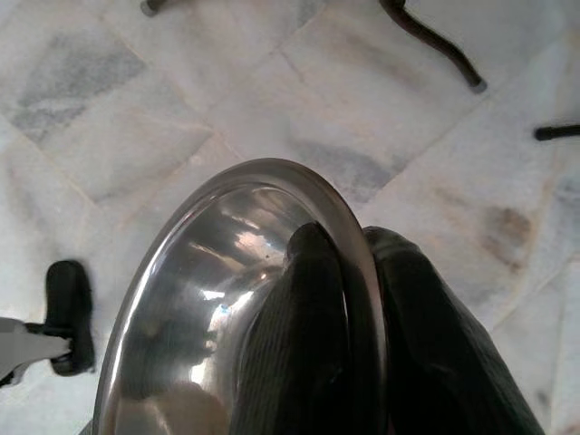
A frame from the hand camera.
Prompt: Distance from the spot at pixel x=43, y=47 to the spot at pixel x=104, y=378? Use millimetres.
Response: 765 mm

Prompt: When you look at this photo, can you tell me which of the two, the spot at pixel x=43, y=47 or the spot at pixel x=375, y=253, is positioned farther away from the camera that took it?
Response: the spot at pixel x=43, y=47

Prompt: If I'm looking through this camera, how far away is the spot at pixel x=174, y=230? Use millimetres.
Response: 160 mm

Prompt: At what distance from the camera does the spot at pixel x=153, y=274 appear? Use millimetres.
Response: 162 mm

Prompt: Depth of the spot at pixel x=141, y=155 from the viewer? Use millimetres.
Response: 676 mm

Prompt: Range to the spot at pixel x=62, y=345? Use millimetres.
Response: 607 mm

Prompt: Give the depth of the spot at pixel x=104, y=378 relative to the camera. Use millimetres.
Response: 147 mm

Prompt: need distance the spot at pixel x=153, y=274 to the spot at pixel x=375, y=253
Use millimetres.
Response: 115 mm

